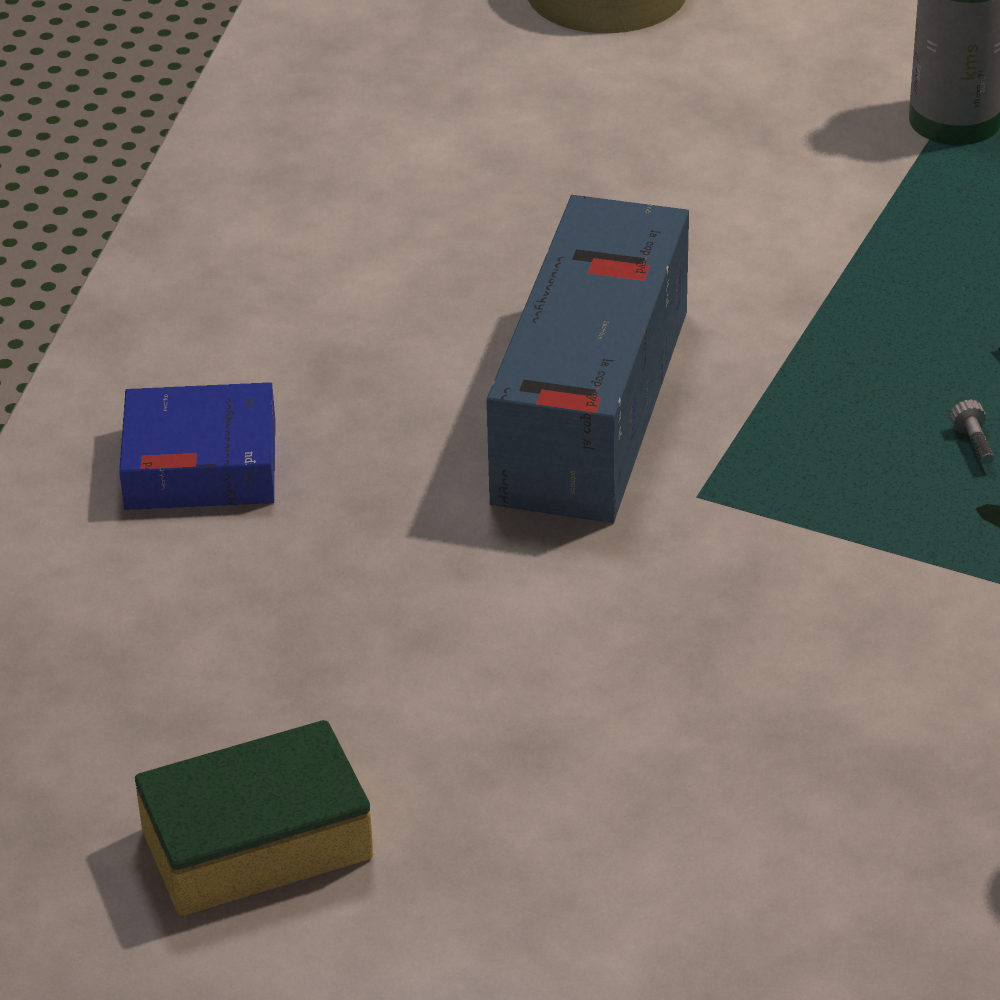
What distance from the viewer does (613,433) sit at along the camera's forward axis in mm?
1645

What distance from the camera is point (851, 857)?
1493 mm

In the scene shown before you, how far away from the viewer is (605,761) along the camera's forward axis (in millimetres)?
1547

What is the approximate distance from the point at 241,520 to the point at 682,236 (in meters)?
0.308

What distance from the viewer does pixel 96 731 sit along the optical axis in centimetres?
157.1

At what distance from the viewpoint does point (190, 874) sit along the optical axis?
1455 millimetres

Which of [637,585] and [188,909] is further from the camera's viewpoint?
[637,585]

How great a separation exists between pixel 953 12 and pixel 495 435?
1.496 feet

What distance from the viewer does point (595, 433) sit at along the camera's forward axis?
1648 millimetres

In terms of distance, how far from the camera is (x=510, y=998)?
1.430 metres

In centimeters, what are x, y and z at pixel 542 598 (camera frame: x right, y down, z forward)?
(2.3, 5.3, 164.1)

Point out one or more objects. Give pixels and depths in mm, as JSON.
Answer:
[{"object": "sponge", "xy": [254, 817], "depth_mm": 1468}, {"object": "bolt", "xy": [972, 424], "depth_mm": 1725}]

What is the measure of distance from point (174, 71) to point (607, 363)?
190.2 centimetres

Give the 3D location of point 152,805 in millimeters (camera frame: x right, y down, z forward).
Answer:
(-168, 148, 1476)

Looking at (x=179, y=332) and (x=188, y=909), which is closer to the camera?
(x=188, y=909)

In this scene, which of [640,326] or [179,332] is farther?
[179,332]

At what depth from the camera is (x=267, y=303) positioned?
6.066 feet

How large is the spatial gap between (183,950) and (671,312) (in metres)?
0.518
